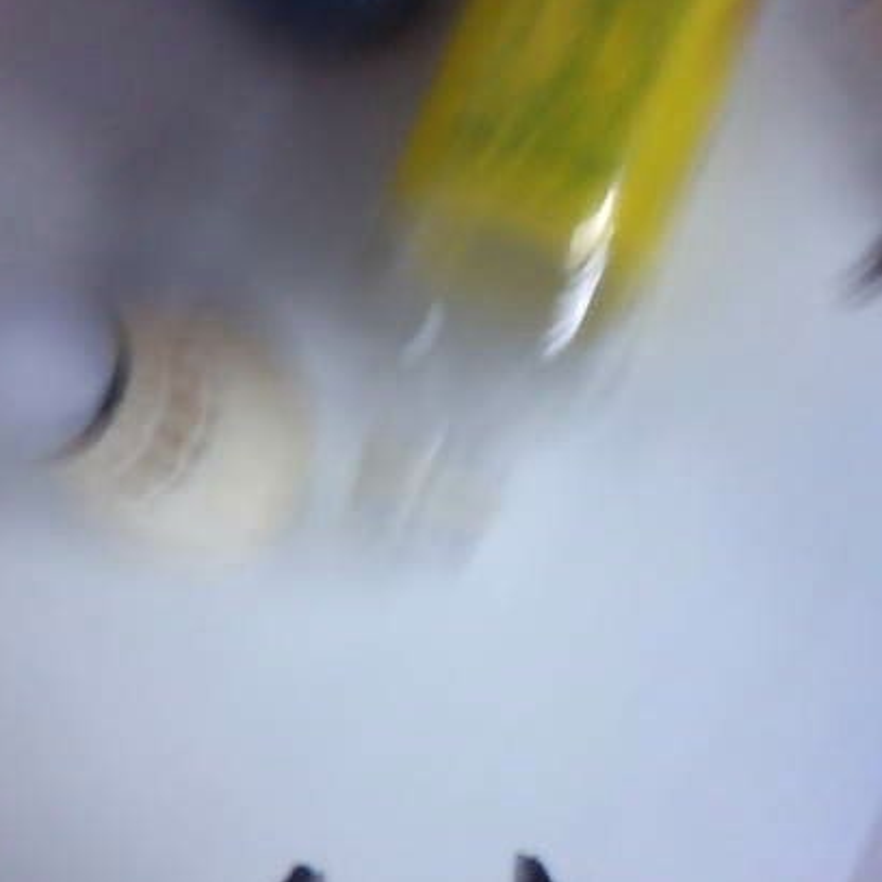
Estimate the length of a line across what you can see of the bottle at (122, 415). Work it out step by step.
Real size ≈ 4.7 cm
Edges: (78, 498), (176, 315)
Apparent size = √((176 - 78)² + (498 - 315)²) = 208 px
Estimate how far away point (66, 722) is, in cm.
23.7
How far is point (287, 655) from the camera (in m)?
0.23
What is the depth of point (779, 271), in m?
0.24
